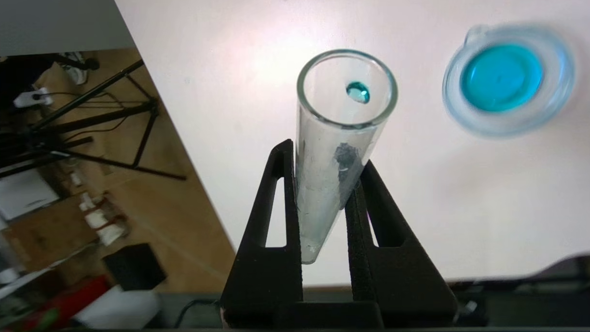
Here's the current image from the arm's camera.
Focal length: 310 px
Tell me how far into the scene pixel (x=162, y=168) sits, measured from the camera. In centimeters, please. Approximately 176.4 cm.
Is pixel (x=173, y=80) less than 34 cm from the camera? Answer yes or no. No
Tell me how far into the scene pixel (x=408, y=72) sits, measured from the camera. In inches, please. I'd estimate 12.6 in.
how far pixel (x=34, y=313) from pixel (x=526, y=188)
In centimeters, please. They're about 277.6 cm apart.
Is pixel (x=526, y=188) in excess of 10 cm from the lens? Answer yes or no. Yes
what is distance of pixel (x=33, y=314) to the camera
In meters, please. Estimated at 2.015 m.
